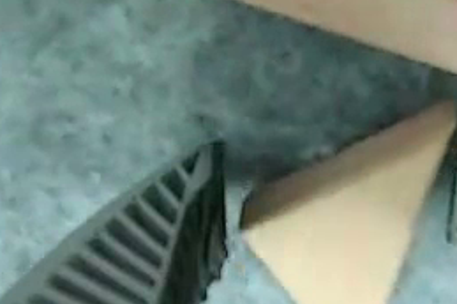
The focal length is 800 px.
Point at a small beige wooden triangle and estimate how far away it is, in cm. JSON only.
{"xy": [344, 237], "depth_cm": 12.2}
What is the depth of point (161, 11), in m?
0.11
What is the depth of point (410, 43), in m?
0.10
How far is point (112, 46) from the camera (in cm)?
11.7
